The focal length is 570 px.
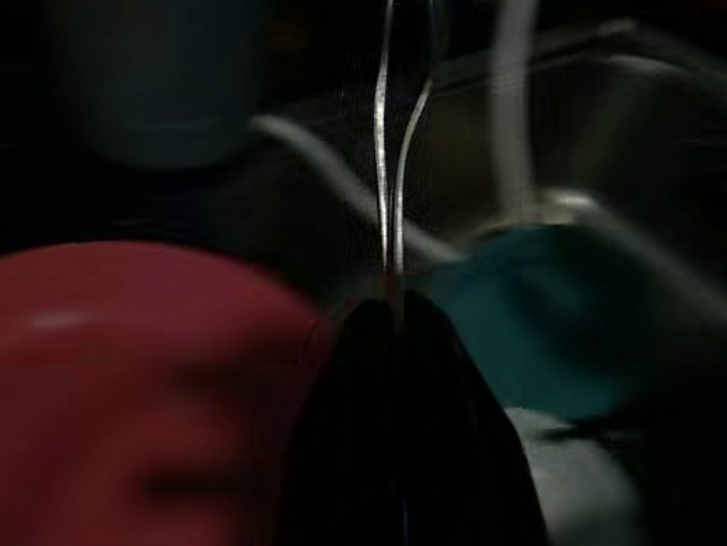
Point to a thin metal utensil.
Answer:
(383, 127)

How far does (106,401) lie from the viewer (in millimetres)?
207

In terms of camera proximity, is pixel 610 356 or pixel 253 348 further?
pixel 610 356

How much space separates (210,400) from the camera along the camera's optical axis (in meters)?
0.216

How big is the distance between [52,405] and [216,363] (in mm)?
60

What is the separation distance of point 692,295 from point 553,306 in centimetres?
24.1

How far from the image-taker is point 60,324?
217 millimetres

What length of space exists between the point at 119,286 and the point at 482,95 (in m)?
0.321

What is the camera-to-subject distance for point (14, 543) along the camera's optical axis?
0.570 ft

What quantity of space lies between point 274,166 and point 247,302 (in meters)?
0.159

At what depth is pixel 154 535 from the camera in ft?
0.596

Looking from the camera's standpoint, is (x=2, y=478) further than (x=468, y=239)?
No

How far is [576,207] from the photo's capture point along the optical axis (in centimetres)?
60.3

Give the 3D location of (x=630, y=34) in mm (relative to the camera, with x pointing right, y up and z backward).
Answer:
(259, 232, -546)

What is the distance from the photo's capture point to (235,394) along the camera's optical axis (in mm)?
218

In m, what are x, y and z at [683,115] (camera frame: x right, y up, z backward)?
(0.297, 0.147, -0.527)

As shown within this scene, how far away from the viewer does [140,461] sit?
0.196 metres

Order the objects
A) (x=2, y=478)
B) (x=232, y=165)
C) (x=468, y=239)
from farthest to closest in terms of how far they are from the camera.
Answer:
(x=468, y=239) > (x=232, y=165) > (x=2, y=478)
